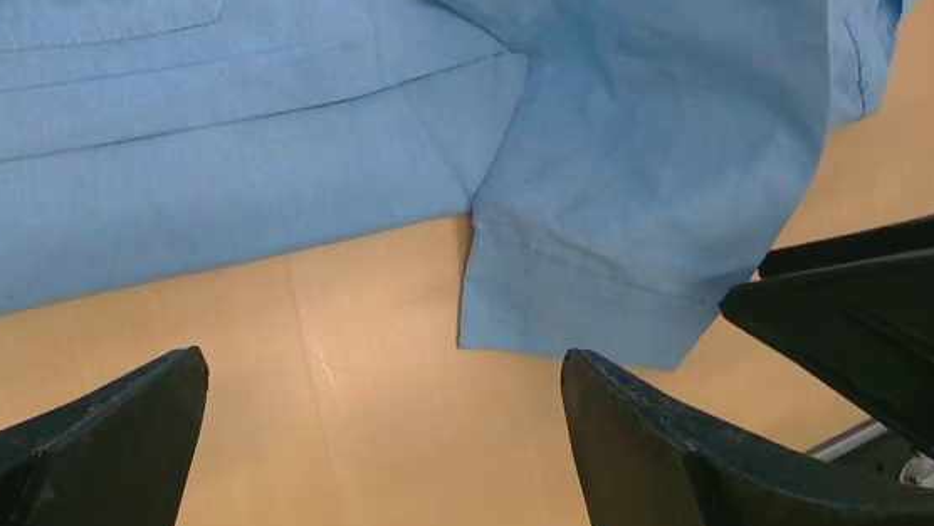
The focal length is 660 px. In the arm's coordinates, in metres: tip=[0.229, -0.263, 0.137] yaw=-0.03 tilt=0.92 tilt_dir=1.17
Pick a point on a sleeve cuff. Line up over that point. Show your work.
Sleeve cuff: at (531, 303)
Spot straight below the gripper: (256, 316)
Error right in the picture ≈ 0.123 m
Error up in the picture ≈ 0.002 m
Picture right, in the arm's axes = (cos(yaw), sin(yaw)) = (cos(-0.03), sin(-0.03)) = (1.000, -0.030)
Picture up, in the arm's axes = (-sin(yaw), cos(yaw)) = (0.030, 1.000)
Move = error right * picture right + error up * picture up = 0.123 * (1.000, -0.030) + 0.002 * (0.030, 1.000) = (0.123, -0.002) m
Target = tip + move = (0.229, -0.263) + (0.123, -0.002) = (0.352, -0.265) m
Distance to move = sqrt(0.123^2 + (-0.002)^2) = 0.123 m
Lined up already (within 0.02 m)? 0.123 >= 0.02, so no
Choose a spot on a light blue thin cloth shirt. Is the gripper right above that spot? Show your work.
Light blue thin cloth shirt: at (136, 79)
Spot straight below the gripper: (256, 316)
Error right in the picture ≈ -0.044 m
Error up in the picture ≈ 0.086 m
Picture right, in the arm's axes = (cos(yaw), sin(yaw)) = (cos(-0.03), sin(-0.03)) = (1.000, -0.030)
Picture up, in the arm's axes = (-sin(yaw), cos(yaw)) = (0.030, 1.000)
Move = error right * picture right + error up * picture up = -0.044 * (1.000, -0.030) + 0.086 * (0.030, 1.000) = (-0.041, 0.087) m
Target = tip + move = (0.229, -0.263) + (-0.041, 0.087) = (0.188, -0.176) m
Distance to move = sqrt((-0.041)^2 + 0.087^2) = 0.096 m
Lined up (within 0.02 m)? 0.096 >= 0.02, so no
